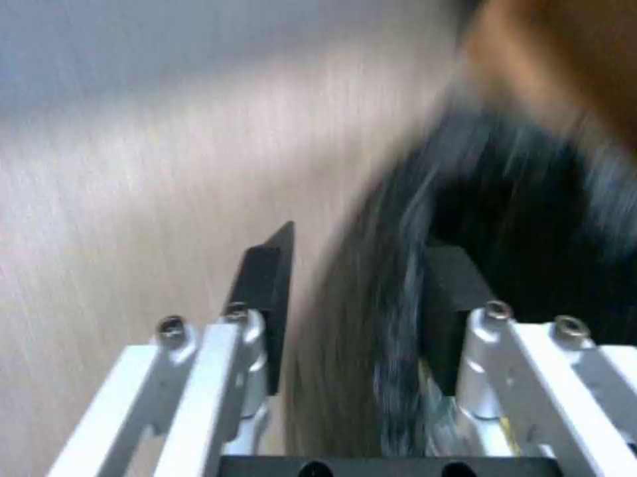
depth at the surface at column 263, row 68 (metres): 0.461
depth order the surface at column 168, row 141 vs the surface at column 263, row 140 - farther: surface at column 263, row 140
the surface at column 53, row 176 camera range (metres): 0.366
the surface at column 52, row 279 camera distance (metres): 0.362
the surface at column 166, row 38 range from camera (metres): 0.348
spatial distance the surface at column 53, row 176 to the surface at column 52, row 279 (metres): 0.088
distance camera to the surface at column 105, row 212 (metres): 0.409
